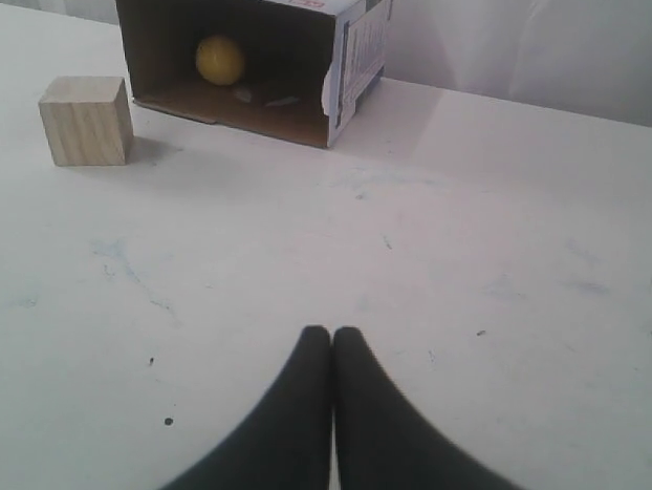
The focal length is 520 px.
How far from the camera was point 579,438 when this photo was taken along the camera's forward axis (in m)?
0.299

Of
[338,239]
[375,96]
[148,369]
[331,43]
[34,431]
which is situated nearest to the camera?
[34,431]

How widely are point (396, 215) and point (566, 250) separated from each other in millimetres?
145

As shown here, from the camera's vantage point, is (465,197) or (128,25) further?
(128,25)

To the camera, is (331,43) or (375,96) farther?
(375,96)

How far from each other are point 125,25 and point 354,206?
1.101 feet

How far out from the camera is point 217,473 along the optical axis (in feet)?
0.228

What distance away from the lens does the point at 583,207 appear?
0.495 metres

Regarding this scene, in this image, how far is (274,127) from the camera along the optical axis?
577 mm

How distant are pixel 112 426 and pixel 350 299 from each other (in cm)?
17.1

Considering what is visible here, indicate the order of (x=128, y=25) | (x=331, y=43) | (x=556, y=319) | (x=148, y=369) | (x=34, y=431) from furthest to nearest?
(x=128, y=25)
(x=331, y=43)
(x=556, y=319)
(x=148, y=369)
(x=34, y=431)

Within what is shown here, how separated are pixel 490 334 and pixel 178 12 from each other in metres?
0.526

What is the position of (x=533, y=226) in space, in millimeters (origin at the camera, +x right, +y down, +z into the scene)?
(185, -17, 464)

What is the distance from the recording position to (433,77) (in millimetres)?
771

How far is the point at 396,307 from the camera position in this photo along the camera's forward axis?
372mm

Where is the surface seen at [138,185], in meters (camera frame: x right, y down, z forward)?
(-0.174, -0.056, 0.480)

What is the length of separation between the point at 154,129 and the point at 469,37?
0.451 meters

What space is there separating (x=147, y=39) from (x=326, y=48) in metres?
0.234

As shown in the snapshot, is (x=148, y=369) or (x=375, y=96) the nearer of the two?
(x=148, y=369)

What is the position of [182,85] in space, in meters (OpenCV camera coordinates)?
(-0.183, -0.204, 0.656)

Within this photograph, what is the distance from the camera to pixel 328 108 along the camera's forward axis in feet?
1.700

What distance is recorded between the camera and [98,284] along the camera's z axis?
373 mm

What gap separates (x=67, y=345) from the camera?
32.7cm
